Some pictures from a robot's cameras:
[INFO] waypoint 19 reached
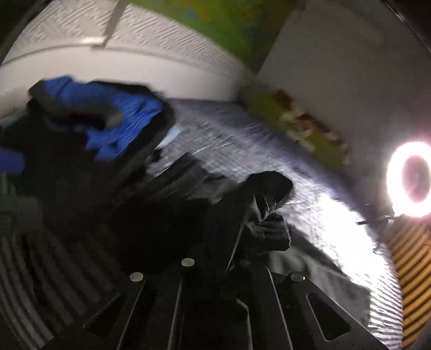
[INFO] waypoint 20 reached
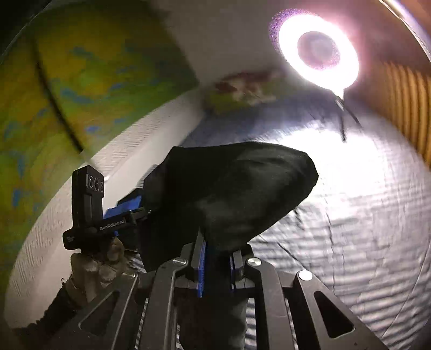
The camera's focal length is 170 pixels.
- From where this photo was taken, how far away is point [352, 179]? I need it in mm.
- 335 millimeters
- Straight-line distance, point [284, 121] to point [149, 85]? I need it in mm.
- 1120 millimeters
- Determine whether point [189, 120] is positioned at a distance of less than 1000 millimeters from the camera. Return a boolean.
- false
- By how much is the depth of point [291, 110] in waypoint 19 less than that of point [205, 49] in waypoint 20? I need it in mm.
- 297 millimeters
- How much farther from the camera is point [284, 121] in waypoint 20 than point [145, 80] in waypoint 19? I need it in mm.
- 149 millimeters
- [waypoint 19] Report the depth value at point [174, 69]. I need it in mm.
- 715 millimeters
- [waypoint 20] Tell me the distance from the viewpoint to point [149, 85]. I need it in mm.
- 1149 millimeters
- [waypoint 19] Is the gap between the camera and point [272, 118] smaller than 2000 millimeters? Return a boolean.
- true
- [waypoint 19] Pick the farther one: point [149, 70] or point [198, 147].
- point [149, 70]
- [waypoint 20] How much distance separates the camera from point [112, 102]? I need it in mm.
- 860 millimeters
